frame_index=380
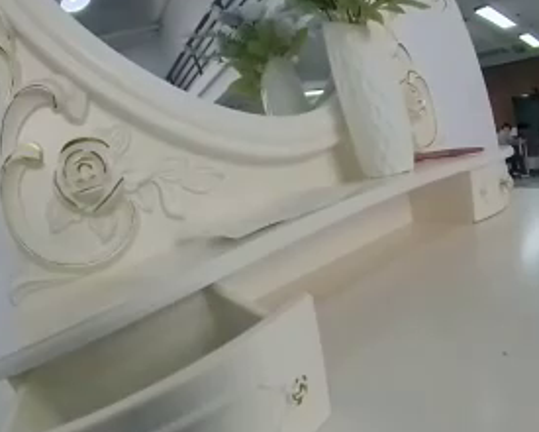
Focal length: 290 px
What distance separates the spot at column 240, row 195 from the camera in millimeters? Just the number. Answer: 336
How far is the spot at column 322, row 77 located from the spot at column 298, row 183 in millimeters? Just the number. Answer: 184
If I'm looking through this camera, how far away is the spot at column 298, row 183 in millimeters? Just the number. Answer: 382
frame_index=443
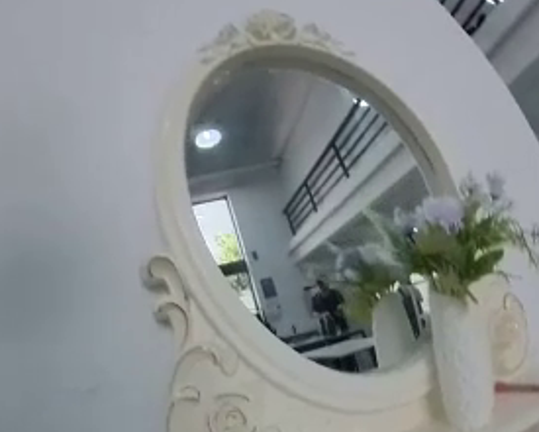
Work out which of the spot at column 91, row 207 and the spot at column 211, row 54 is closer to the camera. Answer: spot at column 91, row 207
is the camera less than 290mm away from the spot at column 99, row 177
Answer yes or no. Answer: no
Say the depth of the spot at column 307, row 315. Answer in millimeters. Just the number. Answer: 456
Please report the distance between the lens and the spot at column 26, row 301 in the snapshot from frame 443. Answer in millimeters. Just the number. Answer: 328
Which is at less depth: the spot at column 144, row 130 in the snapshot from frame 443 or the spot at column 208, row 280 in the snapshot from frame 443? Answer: spot at column 208, row 280 in the snapshot from frame 443
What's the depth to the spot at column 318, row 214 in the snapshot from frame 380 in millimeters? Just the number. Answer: 229
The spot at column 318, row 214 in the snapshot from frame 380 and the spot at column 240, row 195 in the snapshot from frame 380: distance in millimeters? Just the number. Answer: 128
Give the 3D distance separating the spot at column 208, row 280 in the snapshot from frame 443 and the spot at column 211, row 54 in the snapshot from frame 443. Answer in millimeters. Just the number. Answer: 396
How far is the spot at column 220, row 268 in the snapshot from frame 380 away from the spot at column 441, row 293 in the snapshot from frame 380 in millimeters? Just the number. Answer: 207
